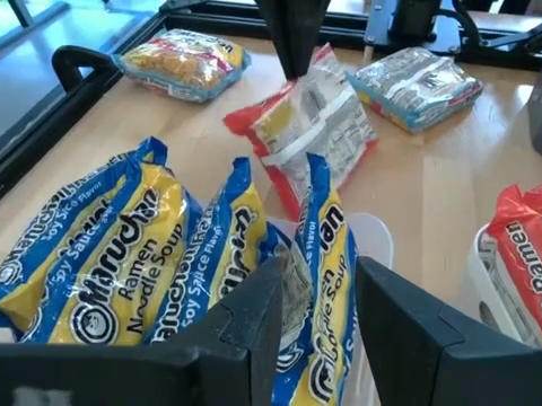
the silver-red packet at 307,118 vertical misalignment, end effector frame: Up: 2.1 cm
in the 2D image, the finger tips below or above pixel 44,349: Above
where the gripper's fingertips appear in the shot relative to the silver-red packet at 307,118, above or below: Below
